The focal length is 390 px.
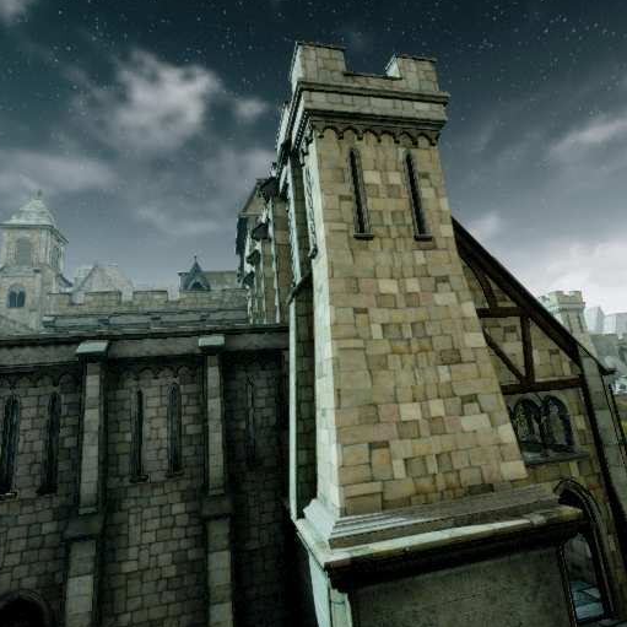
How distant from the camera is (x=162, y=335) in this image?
11823mm

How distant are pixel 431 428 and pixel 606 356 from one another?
50634 mm

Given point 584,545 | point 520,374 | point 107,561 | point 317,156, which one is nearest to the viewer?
point 317,156

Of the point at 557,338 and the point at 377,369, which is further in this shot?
the point at 557,338

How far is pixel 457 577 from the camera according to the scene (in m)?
7.37

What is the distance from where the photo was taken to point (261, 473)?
11846mm

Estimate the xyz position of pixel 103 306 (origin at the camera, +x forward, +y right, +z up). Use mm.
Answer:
(26360, -14040, 540)

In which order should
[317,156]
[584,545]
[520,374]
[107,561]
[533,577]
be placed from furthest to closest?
[584,545]
[520,374]
[107,561]
[317,156]
[533,577]

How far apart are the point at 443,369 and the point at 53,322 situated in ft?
83.0

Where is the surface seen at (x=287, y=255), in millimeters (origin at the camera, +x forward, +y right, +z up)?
(13467, -871, 2006)

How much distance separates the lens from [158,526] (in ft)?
35.7

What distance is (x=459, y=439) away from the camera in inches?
336

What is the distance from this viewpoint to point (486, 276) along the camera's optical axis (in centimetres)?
1274

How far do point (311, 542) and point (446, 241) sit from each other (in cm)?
757

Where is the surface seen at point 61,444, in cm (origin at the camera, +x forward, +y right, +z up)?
(1089, -690, -359)

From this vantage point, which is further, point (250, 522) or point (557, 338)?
point (557, 338)

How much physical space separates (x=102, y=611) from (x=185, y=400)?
17.9ft

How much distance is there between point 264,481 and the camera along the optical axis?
1180cm

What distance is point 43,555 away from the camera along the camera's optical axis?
1017cm

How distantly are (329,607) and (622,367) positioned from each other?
55.3 metres

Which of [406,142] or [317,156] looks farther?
[406,142]

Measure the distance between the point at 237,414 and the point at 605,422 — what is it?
11.3 meters

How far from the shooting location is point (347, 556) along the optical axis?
679 cm
